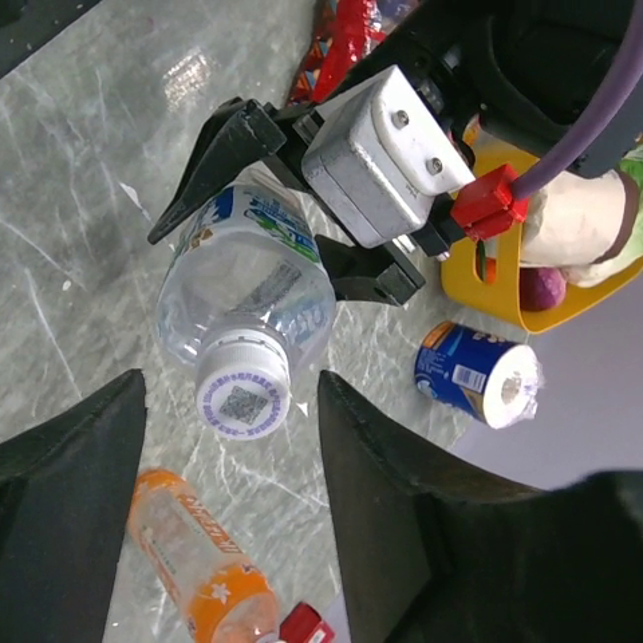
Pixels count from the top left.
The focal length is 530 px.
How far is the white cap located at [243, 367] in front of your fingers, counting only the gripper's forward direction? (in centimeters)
0.9 cm
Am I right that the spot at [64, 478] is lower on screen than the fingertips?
yes
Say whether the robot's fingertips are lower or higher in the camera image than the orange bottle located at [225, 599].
higher
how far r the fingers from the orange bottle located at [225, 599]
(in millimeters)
265 mm
